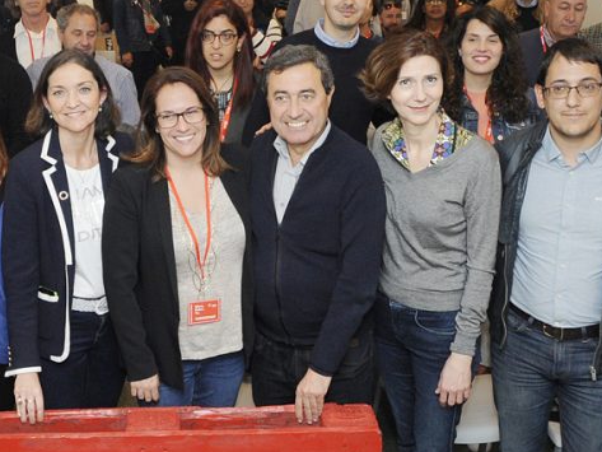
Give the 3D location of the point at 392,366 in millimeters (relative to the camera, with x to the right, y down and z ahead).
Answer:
(272, 423, 2833)

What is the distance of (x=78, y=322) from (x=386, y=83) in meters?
1.12

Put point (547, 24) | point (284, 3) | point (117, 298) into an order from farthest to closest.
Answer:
point (284, 3) > point (547, 24) > point (117, 298)

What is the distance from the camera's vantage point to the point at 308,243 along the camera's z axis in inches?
101

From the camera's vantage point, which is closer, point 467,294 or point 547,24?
point 467,294

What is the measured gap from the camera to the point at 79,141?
258 cm

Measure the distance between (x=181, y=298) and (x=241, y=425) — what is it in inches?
17.9

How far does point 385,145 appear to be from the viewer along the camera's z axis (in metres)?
2.69

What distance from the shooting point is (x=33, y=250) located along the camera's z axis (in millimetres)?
2491

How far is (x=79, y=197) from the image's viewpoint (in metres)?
2.56

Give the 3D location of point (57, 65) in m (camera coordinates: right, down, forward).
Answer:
(-0.70, -0.47, 2.57)

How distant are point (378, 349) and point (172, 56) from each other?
604 centimetres

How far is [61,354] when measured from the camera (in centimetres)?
256

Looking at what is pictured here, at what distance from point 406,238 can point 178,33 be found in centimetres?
681

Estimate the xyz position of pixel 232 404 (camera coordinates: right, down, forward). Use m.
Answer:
(-0.21, 0.54, 2.76)

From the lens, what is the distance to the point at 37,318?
99.6 inches

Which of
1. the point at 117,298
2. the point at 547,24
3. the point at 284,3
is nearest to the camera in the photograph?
the point at 117,298

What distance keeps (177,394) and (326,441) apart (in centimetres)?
64

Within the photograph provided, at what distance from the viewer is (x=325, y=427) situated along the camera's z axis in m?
2.21

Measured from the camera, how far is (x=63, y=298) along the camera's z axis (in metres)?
2.54

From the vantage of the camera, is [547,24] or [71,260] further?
[547,24]

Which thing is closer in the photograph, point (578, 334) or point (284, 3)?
point (578, 334)

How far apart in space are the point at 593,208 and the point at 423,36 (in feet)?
2.18
